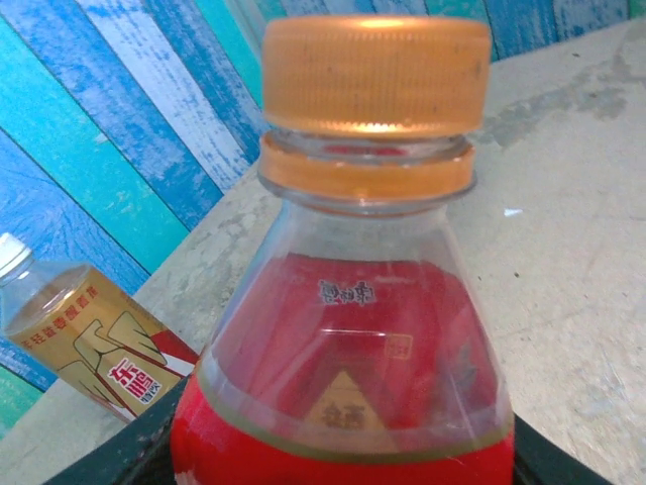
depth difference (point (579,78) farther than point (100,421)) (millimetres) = 56
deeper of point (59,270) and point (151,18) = point (151,18)
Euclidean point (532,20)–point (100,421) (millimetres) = 728
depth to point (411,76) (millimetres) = 43
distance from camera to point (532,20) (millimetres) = 558
